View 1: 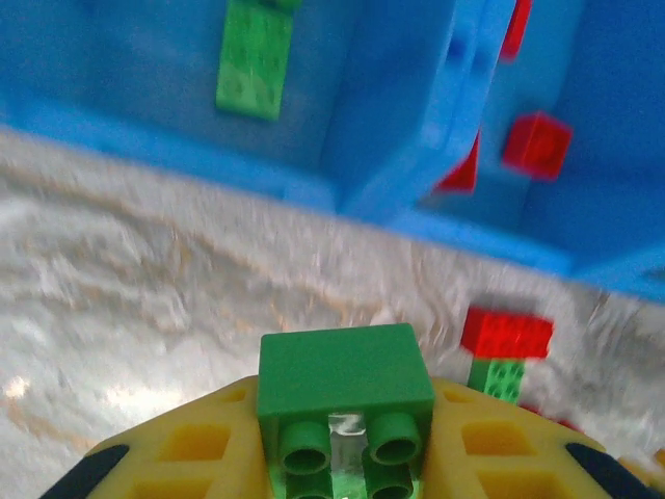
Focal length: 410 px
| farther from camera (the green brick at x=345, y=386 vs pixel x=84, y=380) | Pixel x=84, y=380. |
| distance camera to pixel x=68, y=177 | 8 in. |
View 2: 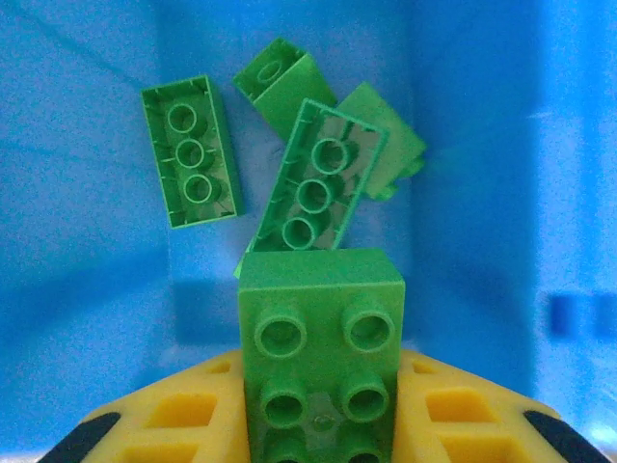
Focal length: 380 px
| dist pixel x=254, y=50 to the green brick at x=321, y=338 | 6 in. |
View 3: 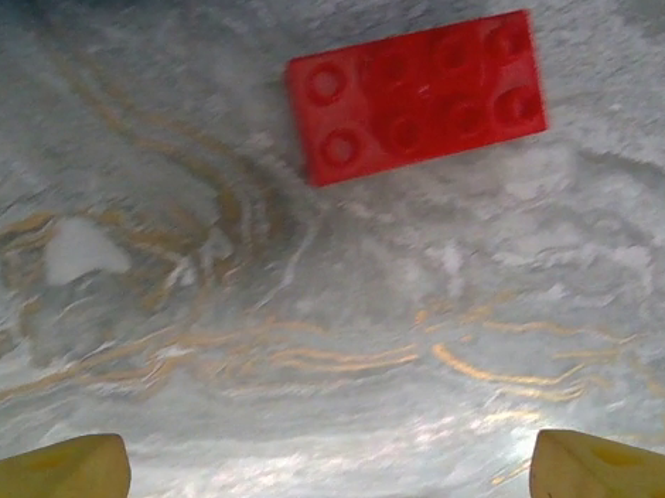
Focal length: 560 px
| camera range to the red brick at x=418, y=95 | 6 in. |
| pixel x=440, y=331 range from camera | 7 in. |
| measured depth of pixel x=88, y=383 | 6 in. |
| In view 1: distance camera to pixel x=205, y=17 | 8 in. |
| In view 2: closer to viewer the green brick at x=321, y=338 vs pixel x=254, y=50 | The green brick at x=321, y=338. |
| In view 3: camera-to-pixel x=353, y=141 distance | 5 in. |
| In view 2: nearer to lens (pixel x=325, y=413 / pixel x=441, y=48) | Pixel x=325, y=413. |
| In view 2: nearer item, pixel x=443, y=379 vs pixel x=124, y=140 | Pixel x=443, y=379. |
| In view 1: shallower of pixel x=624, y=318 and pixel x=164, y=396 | Pixel x=164, y=396. |
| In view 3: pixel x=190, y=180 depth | 6 in. |
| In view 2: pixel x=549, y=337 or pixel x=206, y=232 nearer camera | Pixel x=549, y=337. |
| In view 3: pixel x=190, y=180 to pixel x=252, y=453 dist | 3 in. |
